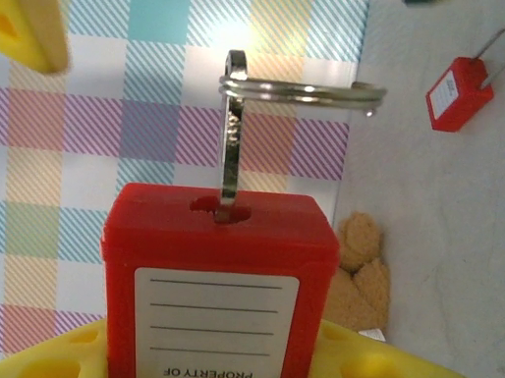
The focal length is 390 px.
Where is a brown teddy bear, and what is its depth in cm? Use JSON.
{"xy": [359, 297], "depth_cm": 39.6}
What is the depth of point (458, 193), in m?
0.31
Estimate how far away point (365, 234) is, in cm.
41.0
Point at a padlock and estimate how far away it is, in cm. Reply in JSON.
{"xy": [463, 90], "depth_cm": 28.3}
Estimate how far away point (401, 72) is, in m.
0.42
